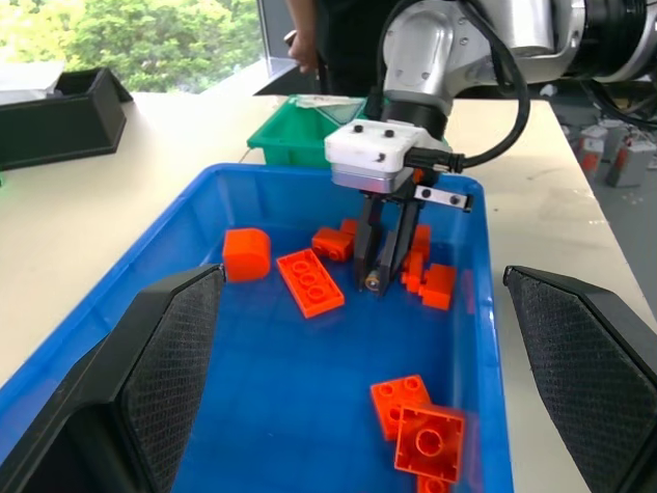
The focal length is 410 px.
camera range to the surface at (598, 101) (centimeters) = 29.6
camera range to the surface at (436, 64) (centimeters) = 25.6
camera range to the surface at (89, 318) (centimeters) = 22.7
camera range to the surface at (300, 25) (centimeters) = 86.6
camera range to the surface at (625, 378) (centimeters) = 6.2
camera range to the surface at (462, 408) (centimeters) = 20.5
